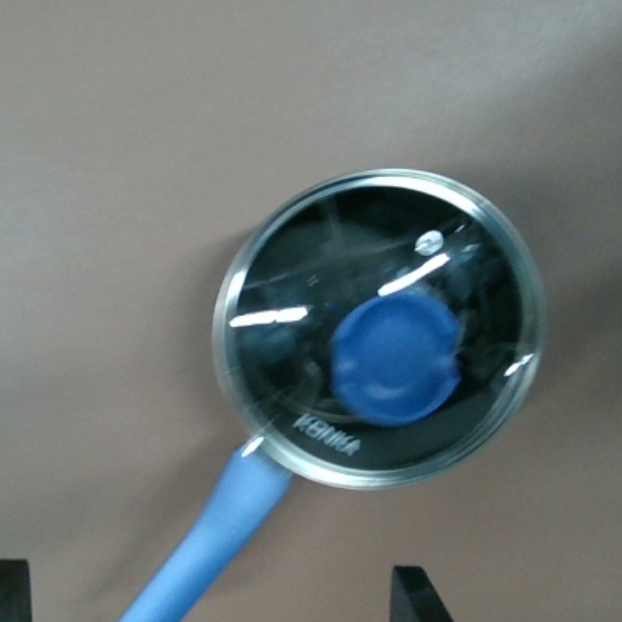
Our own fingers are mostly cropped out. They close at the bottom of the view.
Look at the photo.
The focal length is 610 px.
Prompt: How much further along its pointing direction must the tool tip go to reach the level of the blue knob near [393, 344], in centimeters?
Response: about 12.4 cm

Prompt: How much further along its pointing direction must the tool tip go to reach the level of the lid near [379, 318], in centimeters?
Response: about 12.3 cm

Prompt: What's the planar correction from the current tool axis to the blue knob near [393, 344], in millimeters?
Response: 77 mm to the right, then 62 mm up

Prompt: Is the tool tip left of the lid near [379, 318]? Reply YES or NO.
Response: YES

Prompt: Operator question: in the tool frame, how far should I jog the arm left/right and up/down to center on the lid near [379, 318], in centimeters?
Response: 7.0 cm to the right, then 7.5 cm up

